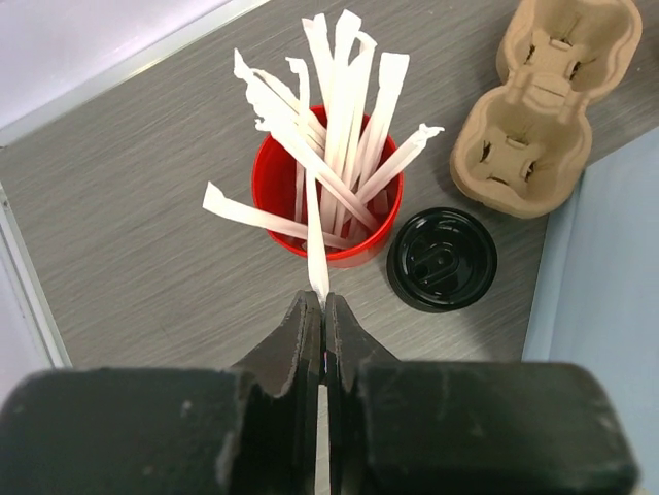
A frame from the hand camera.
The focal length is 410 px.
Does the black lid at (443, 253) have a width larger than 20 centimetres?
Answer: No
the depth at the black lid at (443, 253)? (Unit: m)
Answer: 0.355 metres
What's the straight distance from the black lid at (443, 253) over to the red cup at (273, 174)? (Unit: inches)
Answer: 6.4 inches
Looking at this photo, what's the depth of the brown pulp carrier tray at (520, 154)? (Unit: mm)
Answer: 385 millimetres
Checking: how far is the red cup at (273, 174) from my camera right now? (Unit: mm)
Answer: 303 millimetres
